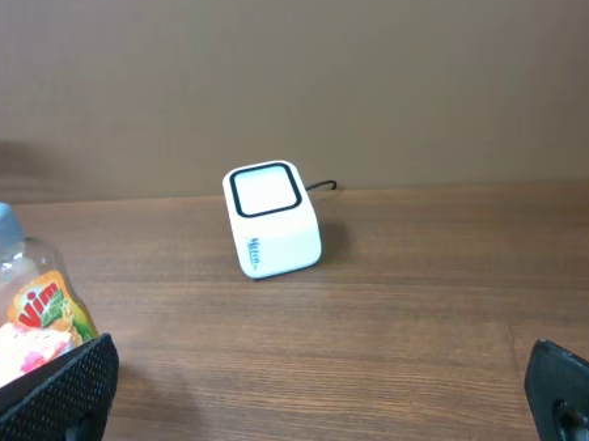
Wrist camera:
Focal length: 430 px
**I need the approach-axis distance from the fingertips to the white scanner. (Unit: centimetres)**
Still 34.9 cm.

**Forward gap along the approach axis between gripper tips and the bottle? (Unit: centimetres)**
The bottle: 16.1 cm.

**gripper has to go left to reach the bottle? Return a boolean.**
true

**Need the left-right offset of the white scanner wrt the fingertips. (Unit: centimetres)**
6.0 cm left, more or less.

